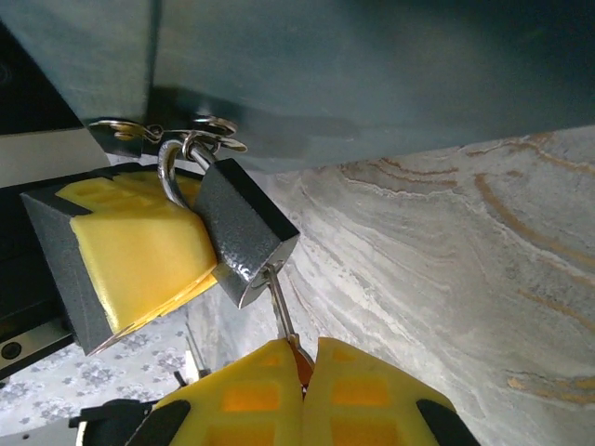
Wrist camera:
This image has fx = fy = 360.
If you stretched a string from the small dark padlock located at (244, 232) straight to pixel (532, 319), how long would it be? 6.9cm
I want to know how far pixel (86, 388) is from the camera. 65.0cm
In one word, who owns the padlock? Unknown
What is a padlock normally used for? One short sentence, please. It is used to keep something fastened so that only someone with the key or code can open it.
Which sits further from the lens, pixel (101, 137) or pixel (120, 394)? pixel (120, 394)
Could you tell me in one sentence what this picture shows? A yellow gripper holds a key in a dark padlock that hangs from a metal latch on a greenish surface, above a marble-patterned background.
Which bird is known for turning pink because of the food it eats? The flamingo
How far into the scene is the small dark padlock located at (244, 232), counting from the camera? 9.1cm
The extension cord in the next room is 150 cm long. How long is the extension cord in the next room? 150 cm
